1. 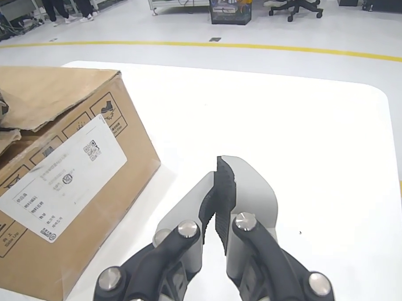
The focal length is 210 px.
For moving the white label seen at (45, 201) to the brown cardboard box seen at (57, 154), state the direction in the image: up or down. Up.
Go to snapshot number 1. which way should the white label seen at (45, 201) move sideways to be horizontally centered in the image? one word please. Right.
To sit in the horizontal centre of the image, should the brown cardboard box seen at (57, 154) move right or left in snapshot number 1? Right.
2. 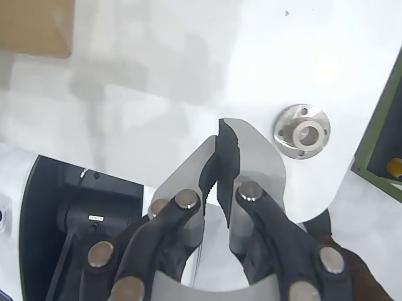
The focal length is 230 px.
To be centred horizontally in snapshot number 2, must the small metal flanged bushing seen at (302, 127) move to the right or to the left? Left.
